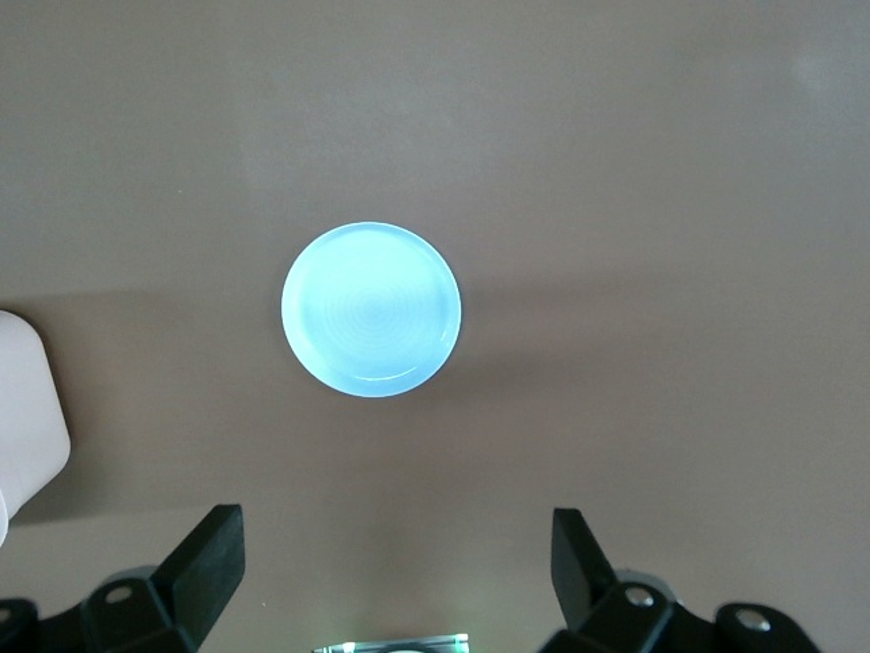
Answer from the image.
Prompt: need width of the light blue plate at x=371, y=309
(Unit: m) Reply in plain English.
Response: Close to 0.186 metres.

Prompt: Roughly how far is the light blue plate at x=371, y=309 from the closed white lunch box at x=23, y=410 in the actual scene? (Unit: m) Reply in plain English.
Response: I get 0.349 metres.

